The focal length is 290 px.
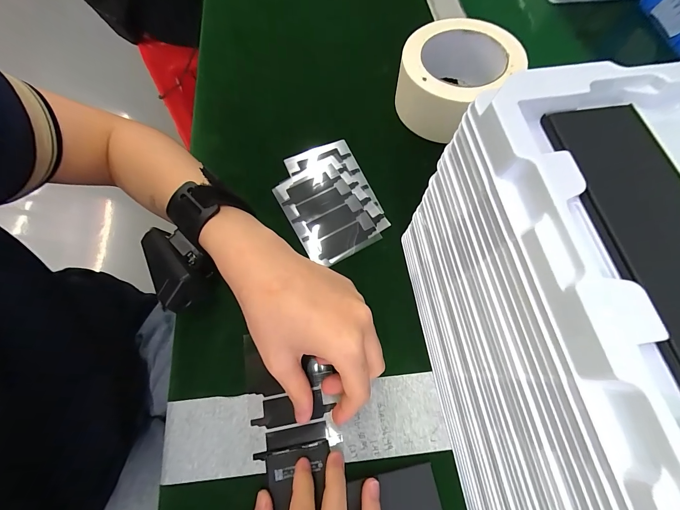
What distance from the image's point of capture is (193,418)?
209 millimetres

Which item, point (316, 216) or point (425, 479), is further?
point (316, 216)

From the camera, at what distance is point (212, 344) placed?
0.734 ft

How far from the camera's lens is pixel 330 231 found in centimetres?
25.8

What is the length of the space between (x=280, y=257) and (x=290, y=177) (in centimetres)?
11.9

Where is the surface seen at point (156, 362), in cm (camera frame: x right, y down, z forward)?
(-24.7, 14.5, 39.2)

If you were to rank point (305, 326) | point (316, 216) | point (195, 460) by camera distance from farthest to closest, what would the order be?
point (316, 216) → point (195, 460) → point (305, 326)

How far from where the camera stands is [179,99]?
37.01 inches

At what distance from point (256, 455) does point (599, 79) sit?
0.906 ft

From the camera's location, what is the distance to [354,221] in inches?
10.30

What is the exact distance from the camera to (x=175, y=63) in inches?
34.14

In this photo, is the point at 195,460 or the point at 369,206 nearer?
the point at 195,460

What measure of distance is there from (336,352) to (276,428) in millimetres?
89

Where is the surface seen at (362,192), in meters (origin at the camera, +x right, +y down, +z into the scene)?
(0.021, -0.059, 0.273)

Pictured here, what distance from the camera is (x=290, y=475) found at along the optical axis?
0.191 m

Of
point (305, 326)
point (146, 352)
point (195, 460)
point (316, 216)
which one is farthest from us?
point (146, 352)

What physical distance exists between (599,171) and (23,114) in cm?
35.4

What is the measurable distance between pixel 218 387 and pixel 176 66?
1.016 meters

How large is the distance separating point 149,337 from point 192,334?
241 millimetres

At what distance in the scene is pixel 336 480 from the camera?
0.177m

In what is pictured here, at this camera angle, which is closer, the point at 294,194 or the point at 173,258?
the point at 173,258

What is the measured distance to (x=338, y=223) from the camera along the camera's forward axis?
0.261m

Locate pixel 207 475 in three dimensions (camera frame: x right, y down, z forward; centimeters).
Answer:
(-9.0, 14.8, 19.6)
